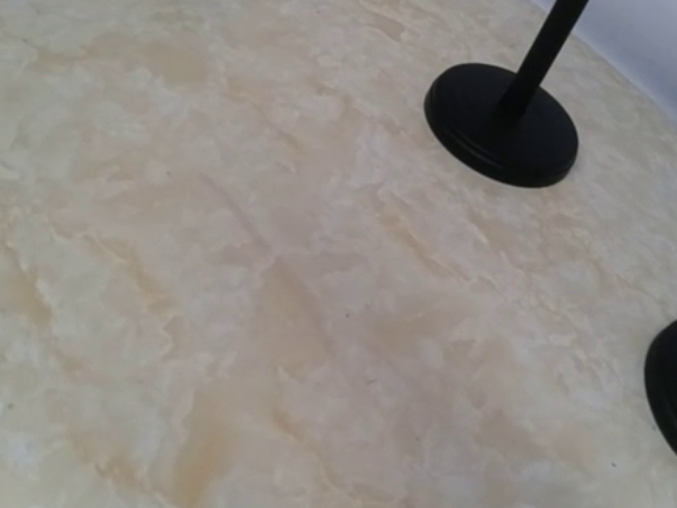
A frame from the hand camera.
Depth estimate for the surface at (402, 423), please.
29.9 cm
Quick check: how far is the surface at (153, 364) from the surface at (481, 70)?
32.0 cm
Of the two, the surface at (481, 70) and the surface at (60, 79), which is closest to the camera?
the surface at (60, 79)
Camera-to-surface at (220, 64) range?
42.3 cm
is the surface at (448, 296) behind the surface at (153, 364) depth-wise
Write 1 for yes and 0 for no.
1
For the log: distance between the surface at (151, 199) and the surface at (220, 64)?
12.8 cm
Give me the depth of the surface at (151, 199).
34.1 cm
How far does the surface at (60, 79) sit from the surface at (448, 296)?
26.1 cm
